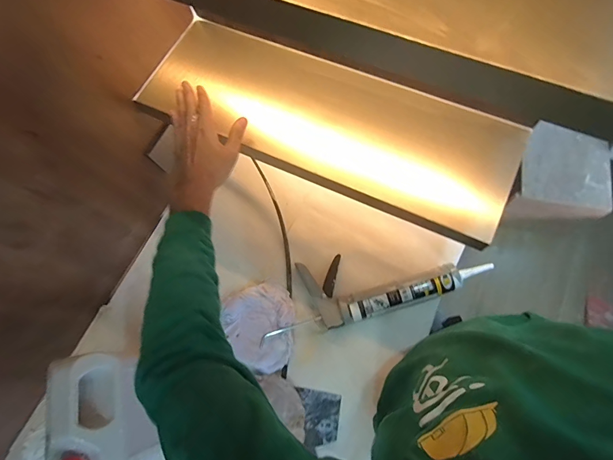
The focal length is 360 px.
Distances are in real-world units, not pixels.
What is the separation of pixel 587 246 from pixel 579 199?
0.943ft

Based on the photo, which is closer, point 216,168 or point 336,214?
point 216,168

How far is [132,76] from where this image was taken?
60.2 centimetres

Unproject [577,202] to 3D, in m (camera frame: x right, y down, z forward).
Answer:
(0.934, -0.097, 1.200)

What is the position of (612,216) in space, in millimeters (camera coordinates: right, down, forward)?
(1173, -52, 1326)

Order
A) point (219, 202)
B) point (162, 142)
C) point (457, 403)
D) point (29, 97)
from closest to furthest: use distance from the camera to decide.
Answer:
point (457, 403) < point (29, 97) < point (162, 142) < point (219, 202)

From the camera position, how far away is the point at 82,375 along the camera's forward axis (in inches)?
20.09

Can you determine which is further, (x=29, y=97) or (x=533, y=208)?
(x=533, y=208)

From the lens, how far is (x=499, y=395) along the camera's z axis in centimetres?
26.1

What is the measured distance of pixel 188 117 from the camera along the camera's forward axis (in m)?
0.547

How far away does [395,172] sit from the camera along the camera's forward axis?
0.843 m

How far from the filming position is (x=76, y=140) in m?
0.579

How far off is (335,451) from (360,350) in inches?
6.66

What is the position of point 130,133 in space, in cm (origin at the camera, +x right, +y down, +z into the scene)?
(-30.8, -17.0, 65.7)

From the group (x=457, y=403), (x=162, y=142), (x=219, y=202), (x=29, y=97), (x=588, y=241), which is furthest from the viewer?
(x=588, y=241)

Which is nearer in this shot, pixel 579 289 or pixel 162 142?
pixel 162 142

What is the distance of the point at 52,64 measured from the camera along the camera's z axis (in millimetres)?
493

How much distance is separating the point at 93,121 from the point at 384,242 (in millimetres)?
556

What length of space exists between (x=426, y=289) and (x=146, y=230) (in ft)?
1.910

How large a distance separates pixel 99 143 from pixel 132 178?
0.102 m

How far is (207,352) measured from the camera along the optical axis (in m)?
0.343

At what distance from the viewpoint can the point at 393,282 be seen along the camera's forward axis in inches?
26.55

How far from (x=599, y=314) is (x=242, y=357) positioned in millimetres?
1368
